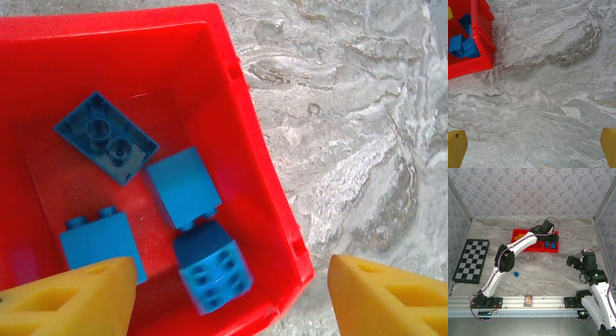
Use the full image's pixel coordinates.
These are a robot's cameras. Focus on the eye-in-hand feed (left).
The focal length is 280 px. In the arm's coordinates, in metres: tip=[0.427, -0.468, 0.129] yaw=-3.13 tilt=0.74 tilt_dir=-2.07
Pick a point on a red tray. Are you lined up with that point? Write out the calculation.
Red tray: at (270, 175)
Spot straight below the gripper: (183, 251)
Error right in the image ≈ 0.029 m
Error up in the image ≈ 0.038 m
Image right, in the arm's axes = (cos(yaw), sin(yaw)) = (cos(-3.13), sin(-3.13)) = (-1.000, -0.012)
Image up, in the arm's axes = (-sin(yaw), cos(yaw)) = (0.012, -1.000)
Move = error right × image right + error up × image up = 0.029 × (-1.000, -0.012) + 0.038 × (0.012, -1.000) = (-0.029, -0.038) m
New position = tip + move = (0.427, -0.468) + (-0.029, -0.038) = (0.398, -0.506) m
Length of the move = √((-0.029)² + (-0.038)²) = 0.048 m
Lined up (within 0.02 m)? 0.048 ≥ 0.02, so no
